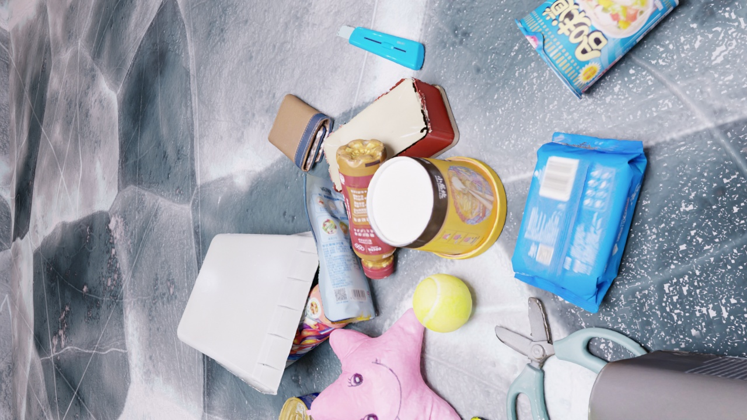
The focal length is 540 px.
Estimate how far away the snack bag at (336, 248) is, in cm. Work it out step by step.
Endpoints: (322, 178), (351, 322)
Real span ≈ 18.9 cm
Apparent span = sqrt((351 - 322)^2 + (322 - 178)^2) = 147 px
Depth = focal length * real span / apparent span = 540 * 18.9 / 147 = 69.4 cm
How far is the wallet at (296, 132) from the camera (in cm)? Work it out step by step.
Endpoints: (273, 124), (322, 155)
Real span ≈ 9.0 cm
Apparent span = sqrt((322 - 273)^2 + (155 - 124)^2) = 58 px
Depth = focal length * real span / apparent span = 540 * 9.0 / 58 = 83.8 cm
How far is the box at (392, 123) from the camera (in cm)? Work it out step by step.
Endpoints: (323, 153), (450, 107)
Real span ≈ 16.8 cm
Apparent span = sqrt((450 - 323)^2 + (153 - 107)^2) = 135 px
Depth = focal length * real span / apparent span = 540 * 16.8 / 135 = 67.2 cm
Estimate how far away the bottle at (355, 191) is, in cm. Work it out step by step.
Endpoints: (360, 138), (372, 279)
Real span ≈ 16.9 cm
Apparent span = sqrt((372 - 360)^2 + (279 - 138)^2) = 142 px
Depth = focal length * real span / apparent span = 540 * 16.9 / 142 = 64.3 cm
